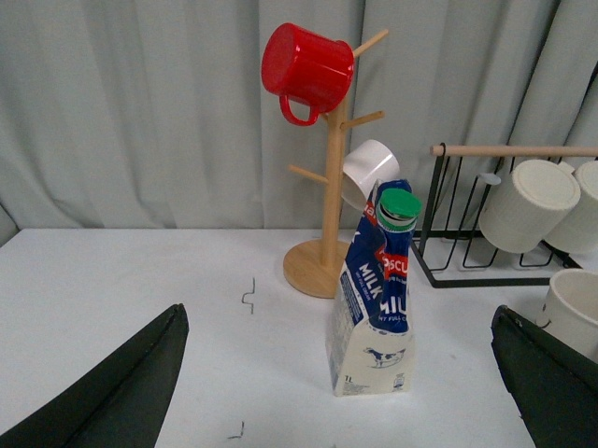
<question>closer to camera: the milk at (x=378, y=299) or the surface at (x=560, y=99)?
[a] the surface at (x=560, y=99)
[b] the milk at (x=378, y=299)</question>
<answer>b</answer>
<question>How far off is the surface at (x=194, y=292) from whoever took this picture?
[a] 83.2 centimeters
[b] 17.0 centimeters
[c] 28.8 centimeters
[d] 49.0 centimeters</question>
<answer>d</answer>
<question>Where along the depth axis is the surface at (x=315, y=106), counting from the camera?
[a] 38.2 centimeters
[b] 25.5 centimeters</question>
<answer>a</answer>
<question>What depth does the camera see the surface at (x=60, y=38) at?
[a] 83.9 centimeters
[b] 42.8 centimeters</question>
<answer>b</answer>
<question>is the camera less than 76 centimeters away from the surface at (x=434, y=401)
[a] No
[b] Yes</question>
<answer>b</answer>
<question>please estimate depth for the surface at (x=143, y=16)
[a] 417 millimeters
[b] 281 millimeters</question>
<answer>a</answer>
